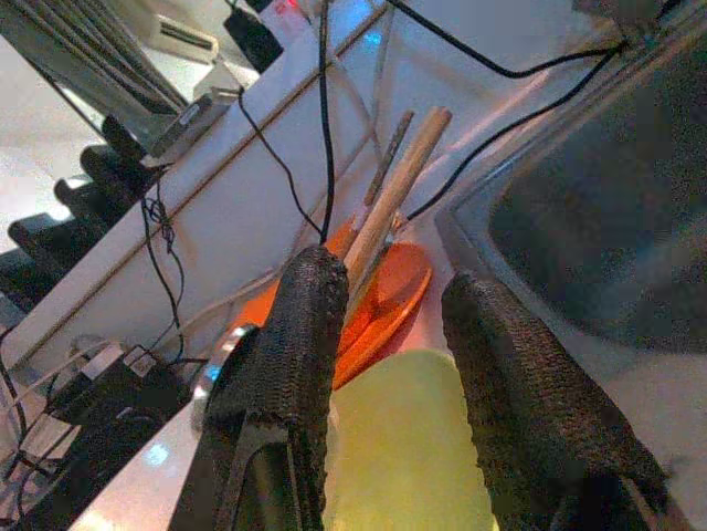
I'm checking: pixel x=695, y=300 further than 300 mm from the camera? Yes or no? Yes.
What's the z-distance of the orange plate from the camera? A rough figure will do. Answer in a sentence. Its depth is about 354 mm.
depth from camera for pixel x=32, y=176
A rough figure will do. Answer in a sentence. Pixel x=32, y=176 sits about 876 mm away.
